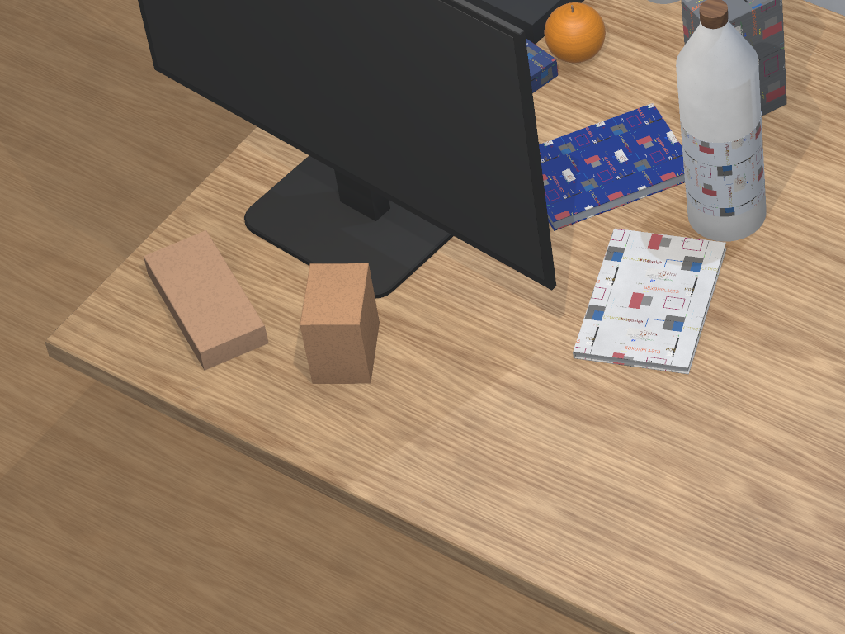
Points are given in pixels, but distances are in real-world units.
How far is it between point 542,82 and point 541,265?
1.328 feet

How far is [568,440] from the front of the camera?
3.449 m

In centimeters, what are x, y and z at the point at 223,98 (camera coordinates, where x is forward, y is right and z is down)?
(372.9, -22.9, -25.1)

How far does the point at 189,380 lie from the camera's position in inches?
140.54

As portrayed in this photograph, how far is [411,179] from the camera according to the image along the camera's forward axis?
11.642 feet

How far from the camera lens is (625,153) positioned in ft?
12.161

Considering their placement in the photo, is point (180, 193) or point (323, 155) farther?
point (180, 193)

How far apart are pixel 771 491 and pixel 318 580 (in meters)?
1.142

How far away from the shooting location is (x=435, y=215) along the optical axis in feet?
11.690

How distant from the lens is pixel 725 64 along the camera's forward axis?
343.7 centimetres

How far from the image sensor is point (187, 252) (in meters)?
3.659

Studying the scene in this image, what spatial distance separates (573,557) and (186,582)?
3.839 feet

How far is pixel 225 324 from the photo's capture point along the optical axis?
3.577 meters

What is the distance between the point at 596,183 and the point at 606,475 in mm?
416

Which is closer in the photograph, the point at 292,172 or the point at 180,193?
the point at 292,172

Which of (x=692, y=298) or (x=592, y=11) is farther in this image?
(x=592, y=11)

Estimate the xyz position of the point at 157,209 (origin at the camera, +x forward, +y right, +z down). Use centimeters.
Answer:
(489.5, -40.0, -16.2)

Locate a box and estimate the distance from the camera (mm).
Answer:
(205, 300), 3606 mm
